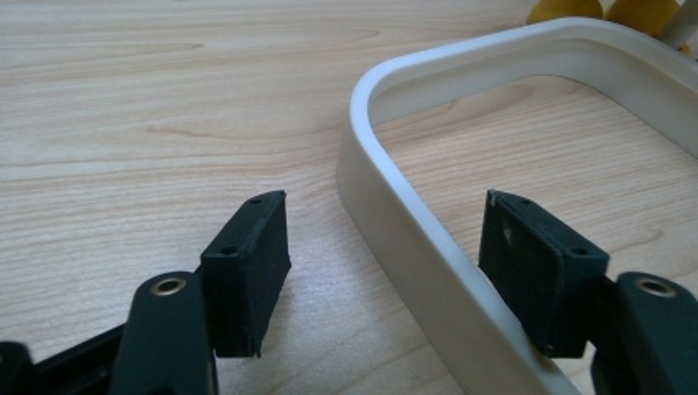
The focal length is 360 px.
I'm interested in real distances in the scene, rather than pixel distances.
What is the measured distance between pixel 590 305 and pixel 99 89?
0.618 feet

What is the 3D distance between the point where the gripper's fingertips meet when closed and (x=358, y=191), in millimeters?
13

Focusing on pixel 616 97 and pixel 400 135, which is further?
pixel 616 97

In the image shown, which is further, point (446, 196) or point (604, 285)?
point (446, 196)

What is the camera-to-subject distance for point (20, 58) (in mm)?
158

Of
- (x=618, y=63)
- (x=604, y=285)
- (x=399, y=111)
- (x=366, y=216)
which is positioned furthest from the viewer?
(x=618, y=63)

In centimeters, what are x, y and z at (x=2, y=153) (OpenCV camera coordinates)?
(-12.5, -1.6, 12.8)

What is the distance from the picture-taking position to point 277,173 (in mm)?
138

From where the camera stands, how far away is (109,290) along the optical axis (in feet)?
0.341

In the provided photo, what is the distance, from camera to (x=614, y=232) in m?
0.141

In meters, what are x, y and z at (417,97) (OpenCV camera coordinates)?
(0.031, -0.046, 0.163)

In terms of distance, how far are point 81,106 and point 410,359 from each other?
16.0 centimetres

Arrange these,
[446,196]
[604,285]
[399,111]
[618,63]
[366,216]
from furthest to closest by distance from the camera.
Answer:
[618,63], [399,111], [446,196], [366,216], [604,285]

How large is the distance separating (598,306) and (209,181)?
12.1 cm

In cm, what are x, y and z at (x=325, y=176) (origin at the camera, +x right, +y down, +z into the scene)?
(-1.0, -0.8, 14.0)

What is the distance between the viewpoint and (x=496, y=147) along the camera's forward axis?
0.532 ft

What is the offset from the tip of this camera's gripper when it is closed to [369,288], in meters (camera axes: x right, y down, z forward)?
(-0.003, 0.022, 0.001)

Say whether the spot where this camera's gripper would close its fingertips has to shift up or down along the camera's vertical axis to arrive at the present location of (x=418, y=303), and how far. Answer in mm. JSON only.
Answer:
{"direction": "down", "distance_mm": 24}

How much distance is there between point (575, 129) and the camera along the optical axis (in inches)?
6.98

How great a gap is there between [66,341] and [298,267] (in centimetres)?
6.5

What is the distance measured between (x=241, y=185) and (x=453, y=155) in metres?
0.090

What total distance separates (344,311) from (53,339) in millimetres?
79

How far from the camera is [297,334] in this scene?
0.338ft

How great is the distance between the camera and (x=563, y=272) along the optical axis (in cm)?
6.6

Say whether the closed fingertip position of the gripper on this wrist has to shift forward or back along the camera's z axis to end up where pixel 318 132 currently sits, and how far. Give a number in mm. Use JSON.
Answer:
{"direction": "forward", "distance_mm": 40}

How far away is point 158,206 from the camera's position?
0.123 m

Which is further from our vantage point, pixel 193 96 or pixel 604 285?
pixel 193 96
